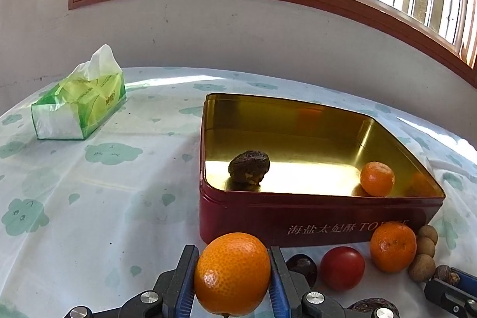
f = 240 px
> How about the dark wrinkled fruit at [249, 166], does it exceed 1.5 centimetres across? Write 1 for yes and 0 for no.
1
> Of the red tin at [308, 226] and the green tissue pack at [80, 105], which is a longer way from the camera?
The green tissue pack.
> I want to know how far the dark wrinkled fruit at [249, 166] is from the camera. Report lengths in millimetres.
201 millimetres.
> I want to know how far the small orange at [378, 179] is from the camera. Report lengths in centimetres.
21.3 centimetres.
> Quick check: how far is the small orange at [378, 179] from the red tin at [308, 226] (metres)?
0.119 metres.
